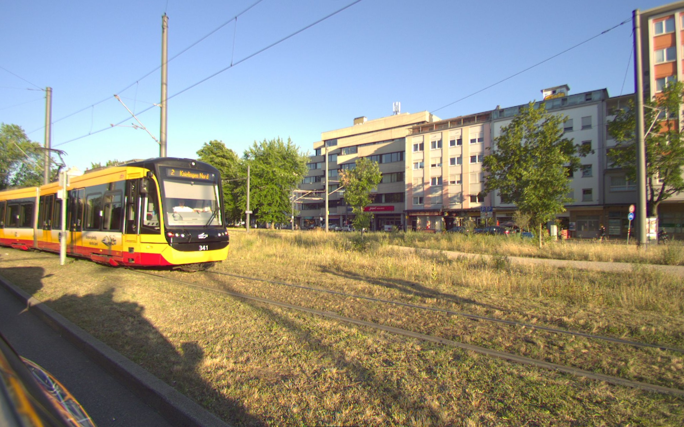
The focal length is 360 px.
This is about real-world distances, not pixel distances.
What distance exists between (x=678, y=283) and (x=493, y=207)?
116 ft

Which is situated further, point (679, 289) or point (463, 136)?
point (463, 136)

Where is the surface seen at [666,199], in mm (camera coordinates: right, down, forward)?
(32068, -1171, 34610)

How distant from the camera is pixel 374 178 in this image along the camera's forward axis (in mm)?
17151

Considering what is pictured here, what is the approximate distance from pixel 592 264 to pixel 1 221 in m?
28.7

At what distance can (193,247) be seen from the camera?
34.6 ft

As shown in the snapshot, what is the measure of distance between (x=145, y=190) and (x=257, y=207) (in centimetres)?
5817

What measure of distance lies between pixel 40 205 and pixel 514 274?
798 inches

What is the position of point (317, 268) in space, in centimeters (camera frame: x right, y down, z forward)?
(-64, 180, 1177)

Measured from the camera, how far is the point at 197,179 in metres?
11.5

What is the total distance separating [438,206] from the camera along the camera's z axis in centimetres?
5722

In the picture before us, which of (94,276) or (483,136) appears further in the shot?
(483,136)

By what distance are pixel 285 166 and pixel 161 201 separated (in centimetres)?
4920

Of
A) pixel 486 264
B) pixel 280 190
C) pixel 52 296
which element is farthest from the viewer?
pixel 280 190

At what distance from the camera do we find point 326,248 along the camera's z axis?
1798 cm

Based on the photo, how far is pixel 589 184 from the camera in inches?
1733

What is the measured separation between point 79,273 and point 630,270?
15.7 meters

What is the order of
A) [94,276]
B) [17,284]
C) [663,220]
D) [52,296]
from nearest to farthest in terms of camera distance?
[52,296]
[17,284]
[94,276]
[663,220]

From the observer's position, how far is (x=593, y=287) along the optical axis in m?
8.27

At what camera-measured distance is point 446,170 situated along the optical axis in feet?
185

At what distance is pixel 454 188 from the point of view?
2189 inches

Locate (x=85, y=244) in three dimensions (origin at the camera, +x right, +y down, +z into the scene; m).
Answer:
(-8.89, 1.11, 12.59)

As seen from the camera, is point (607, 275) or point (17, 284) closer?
point (17, 284)
